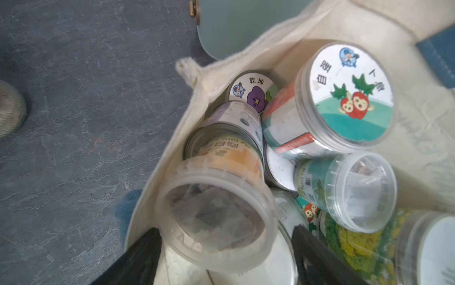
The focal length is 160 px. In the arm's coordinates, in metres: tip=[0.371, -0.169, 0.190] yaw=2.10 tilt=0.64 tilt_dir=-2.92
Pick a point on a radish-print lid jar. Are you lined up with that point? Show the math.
Radish-print lid jar: at (349, 96)
Going straight down, the gripper lands at: (202, 190)
Error right in the image ≈ 0.095 m
Error up in the image ≈ 0.087 m
Image right, in the arm's axes = (cos(yaw), sin(yaw)) = (cos(2.10), sin(2.10)) = (-0.505, 0.863)
Image up, in the arm's axes = (-sin(yaw), cos(yaw)) = (-0.863, -0.505)
Move = error right × image right + error up × image up = 0.095 × (-0.505, 0.863) + 0.087 × (-0.863, -0.505) = (-0.123, 0.038) m
Goal = tip + move = (0.371, -0.169) + (-0.123, 0.038) = (0.248, -0.131) m
Length of the move = √((-0.123)² + 0.038²) = 0.129 m
Lined up (within 0.02 m)? 0.129 ≥ 0.02, so no
